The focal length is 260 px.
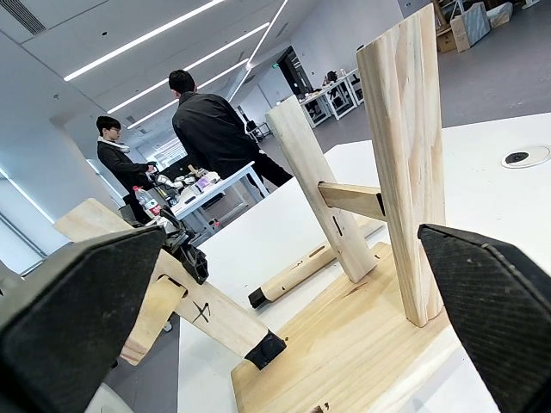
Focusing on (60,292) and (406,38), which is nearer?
(60,292)

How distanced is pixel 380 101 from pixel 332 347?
0.239 metres

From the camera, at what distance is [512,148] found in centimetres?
38.2

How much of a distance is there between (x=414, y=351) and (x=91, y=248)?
0.813 feet

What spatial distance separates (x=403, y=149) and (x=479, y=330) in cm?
10.3

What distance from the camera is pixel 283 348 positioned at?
0.991 feet

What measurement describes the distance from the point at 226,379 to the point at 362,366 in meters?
0.179

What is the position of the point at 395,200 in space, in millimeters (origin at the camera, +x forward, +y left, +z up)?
(164, -68, 11)

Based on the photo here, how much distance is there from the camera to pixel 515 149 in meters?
0.377

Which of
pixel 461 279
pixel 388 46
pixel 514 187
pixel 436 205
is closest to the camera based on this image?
pixel 461 279

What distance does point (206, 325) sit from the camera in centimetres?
26.5

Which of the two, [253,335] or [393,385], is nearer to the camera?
[393,385]

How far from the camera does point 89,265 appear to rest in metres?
0.062

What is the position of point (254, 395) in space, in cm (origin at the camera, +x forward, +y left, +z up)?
(27.9, 3.5, -18.9)

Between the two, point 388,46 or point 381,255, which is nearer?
point 388,46

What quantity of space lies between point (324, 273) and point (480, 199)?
227mm

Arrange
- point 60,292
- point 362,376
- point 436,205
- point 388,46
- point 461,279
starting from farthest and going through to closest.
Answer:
point 362,376 → point 436,205 → point 388,46 → point 461,279 → point 60,292

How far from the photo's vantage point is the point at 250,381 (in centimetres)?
29.8

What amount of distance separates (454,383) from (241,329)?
0.192 m

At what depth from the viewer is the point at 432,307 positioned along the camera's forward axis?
227 mm

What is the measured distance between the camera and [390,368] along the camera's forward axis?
224mm

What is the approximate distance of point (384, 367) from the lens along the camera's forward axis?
226 millimetres

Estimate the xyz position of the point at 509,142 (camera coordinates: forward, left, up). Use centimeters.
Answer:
(39.8, -33.8, 11.6)
